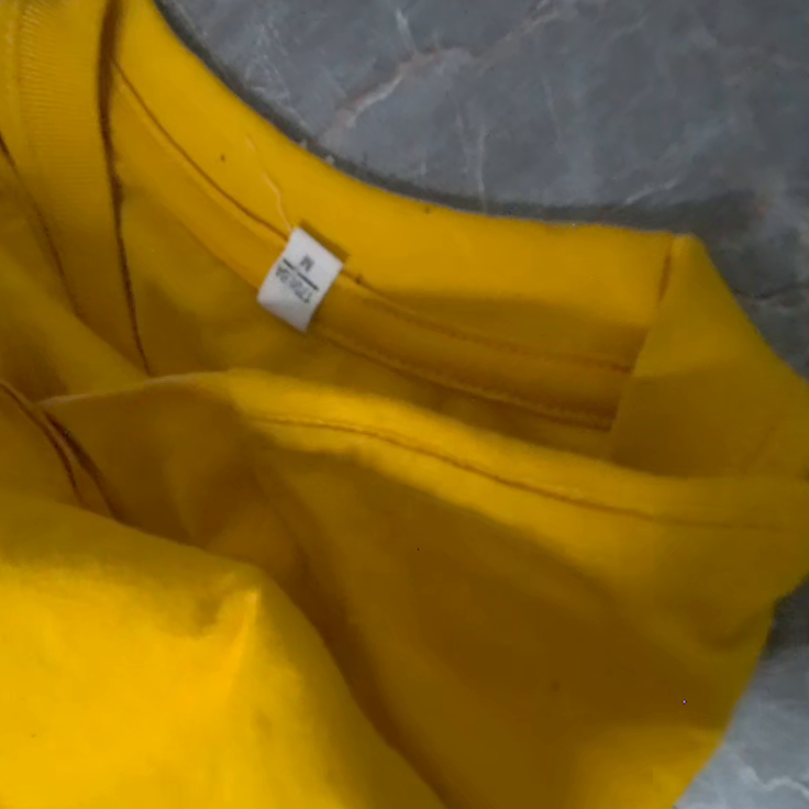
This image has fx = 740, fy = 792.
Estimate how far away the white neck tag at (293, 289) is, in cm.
13.2
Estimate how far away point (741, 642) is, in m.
0.112
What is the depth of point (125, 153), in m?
0.158
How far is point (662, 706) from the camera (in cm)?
11.4
